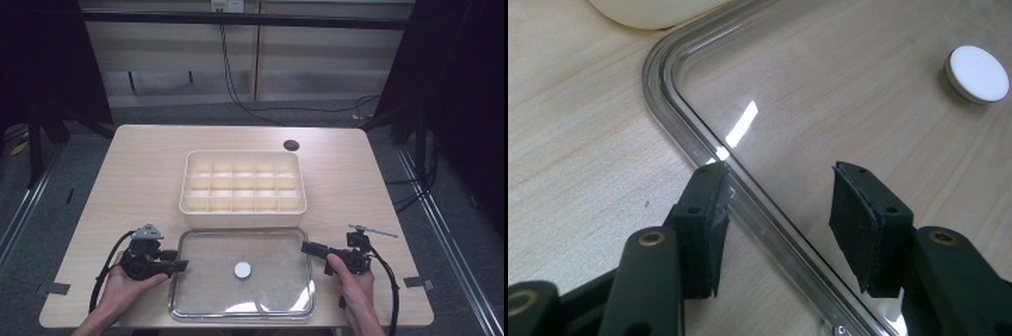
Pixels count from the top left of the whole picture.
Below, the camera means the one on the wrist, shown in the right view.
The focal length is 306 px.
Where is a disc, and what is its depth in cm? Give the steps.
Position in the image: (977, 72)
Opposite edges: (952, 50), (1001, 99)
Size in the image = sqrt((1001 - 952)^2 + (99 - 50)^2) = 69 px
Real size ≈ 3.8 cm
Distance = focal length * real size / size in the image = 306 * 3.8 / 69 = 16.9 cm
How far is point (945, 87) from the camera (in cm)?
17.3
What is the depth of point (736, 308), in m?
0.101
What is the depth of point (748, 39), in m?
0.149
